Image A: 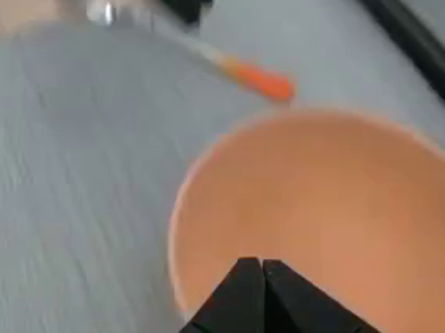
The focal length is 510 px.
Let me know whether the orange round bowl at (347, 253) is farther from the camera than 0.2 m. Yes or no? yes
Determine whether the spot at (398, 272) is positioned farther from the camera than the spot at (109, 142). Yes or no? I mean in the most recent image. no
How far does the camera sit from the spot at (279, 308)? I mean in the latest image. Its depth is about 0.084 m.
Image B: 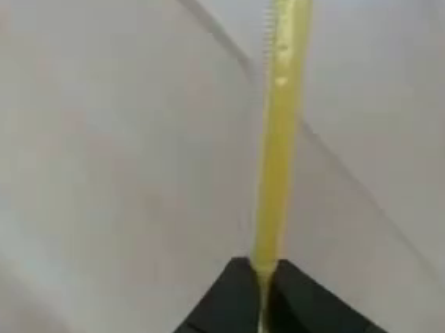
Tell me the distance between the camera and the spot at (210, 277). Roughly 0.199 m from the viewpoint.
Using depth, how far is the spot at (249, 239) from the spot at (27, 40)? My estimate is 0.117 m.
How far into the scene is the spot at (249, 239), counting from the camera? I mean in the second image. That's 0.193 m.
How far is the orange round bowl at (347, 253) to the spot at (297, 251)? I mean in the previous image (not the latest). The distance is about 0.028 m.
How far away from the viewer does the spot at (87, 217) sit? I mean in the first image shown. Its depth is about 0.289 m.
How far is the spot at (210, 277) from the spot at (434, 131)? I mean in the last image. Approximately 0.097 m.
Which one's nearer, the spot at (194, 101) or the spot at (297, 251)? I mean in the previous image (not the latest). The closer one is the spot at (297, 251).
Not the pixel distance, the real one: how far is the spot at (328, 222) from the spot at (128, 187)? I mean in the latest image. Around 0.078 m, point to point.
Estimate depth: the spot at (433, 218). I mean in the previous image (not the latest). It's about 0.261 m away.
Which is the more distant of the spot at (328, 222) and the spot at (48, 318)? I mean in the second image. Looks like the spot at (48, 318).
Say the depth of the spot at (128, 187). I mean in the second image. I'd estimate 0.201 m.
